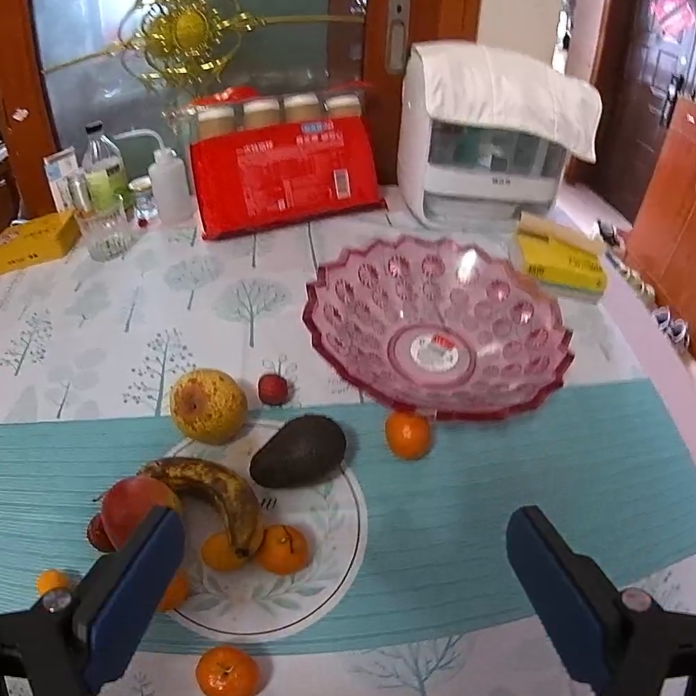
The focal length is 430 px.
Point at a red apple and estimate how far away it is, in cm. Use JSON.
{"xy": [132, 496], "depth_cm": 28.7}
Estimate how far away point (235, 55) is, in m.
0.551
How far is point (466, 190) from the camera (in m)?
0.568
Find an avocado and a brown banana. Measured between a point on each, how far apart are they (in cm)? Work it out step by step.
Avocado: pixel (307, 449), depth ≈ 33.7 cm
Brown banana: pixel (209, 481), depth ≈ 33.0 cm
Difference across the image ≈ 8.4 cm
Depth difference = 33.7 - 33.0 = 0.7 cm
Straight-line distance = √(difference across the image² + depth difference²) = √(8.4² + 0.7²) = 8.4 cm
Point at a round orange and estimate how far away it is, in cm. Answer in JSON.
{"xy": [225, 673], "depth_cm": 23.2}
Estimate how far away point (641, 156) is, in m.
2.063
